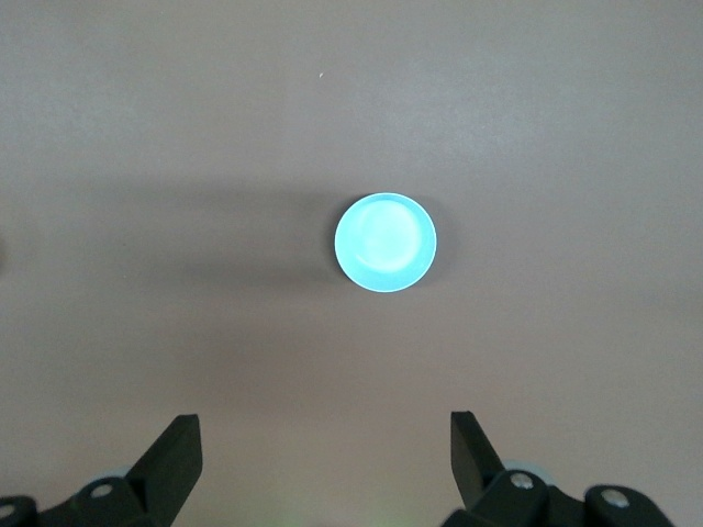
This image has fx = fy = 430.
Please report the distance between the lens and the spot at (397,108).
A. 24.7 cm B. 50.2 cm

B

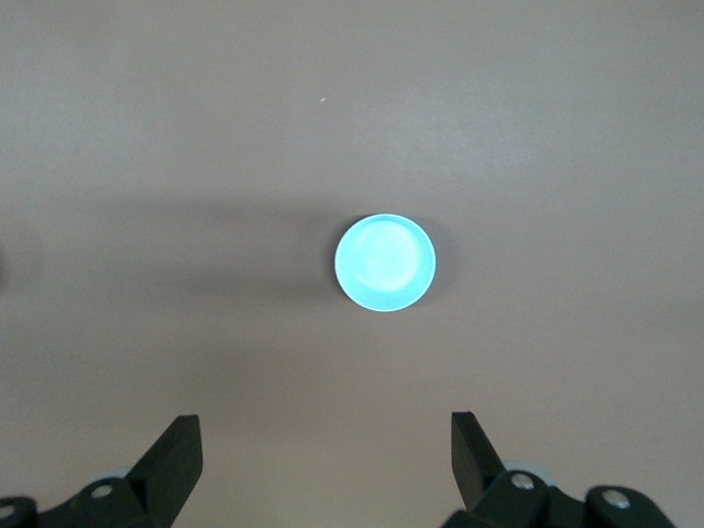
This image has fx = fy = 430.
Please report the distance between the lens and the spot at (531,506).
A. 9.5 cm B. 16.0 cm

A

